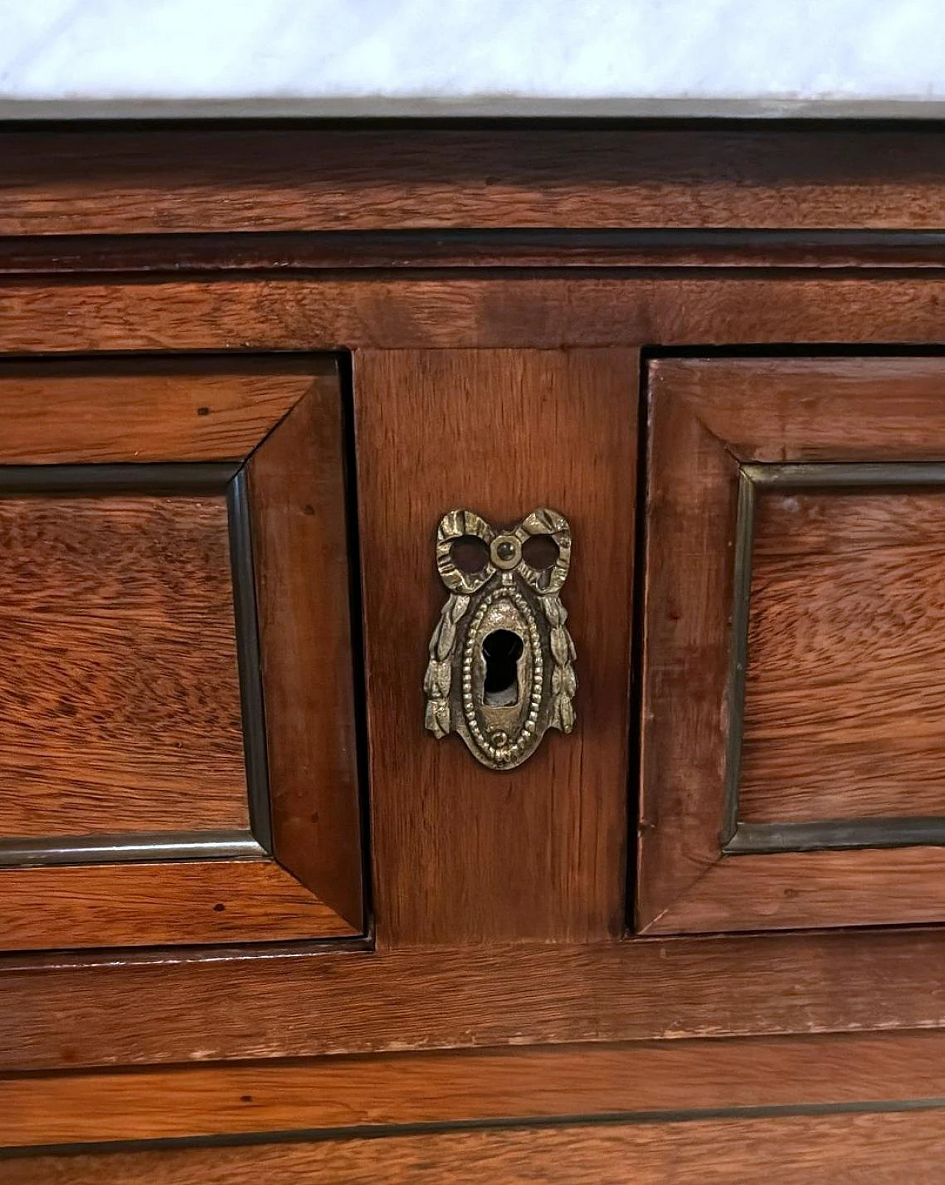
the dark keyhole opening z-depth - 31.4 cm
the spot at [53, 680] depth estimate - 30.4 cm
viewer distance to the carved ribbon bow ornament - 31.3 cm
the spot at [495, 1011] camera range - 32.7 cm
